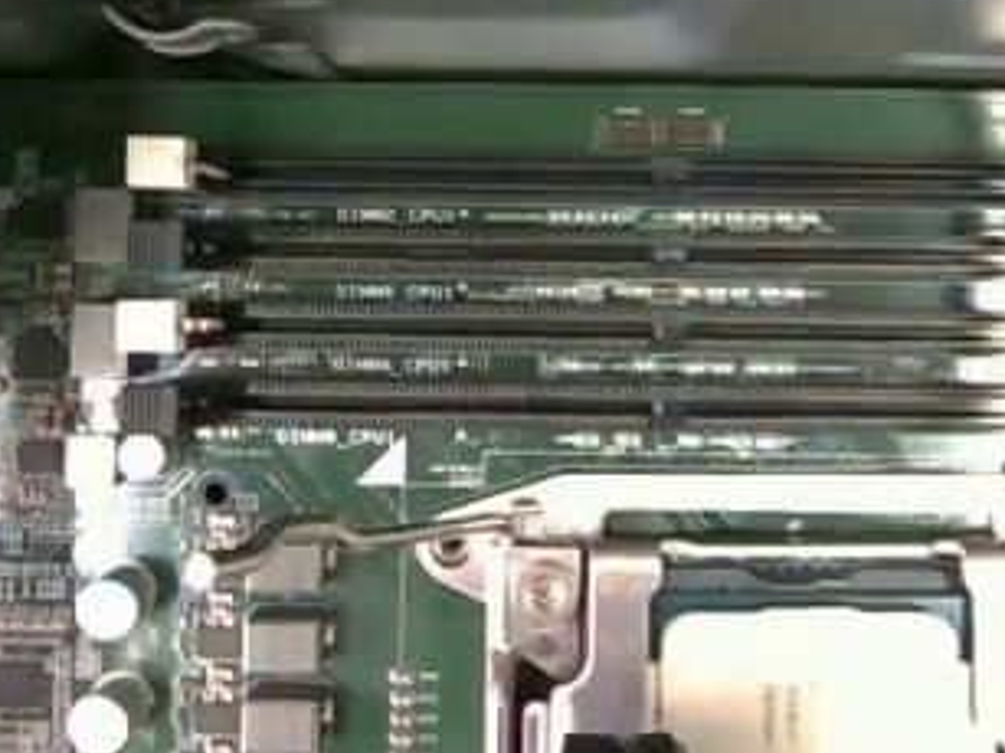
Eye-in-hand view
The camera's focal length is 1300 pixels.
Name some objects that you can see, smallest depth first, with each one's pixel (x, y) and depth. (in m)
silver cylindrical capacitor: [119, 597]; 0.167 m
silver cylindrical capacitor: [142, 456]; 0.168 m

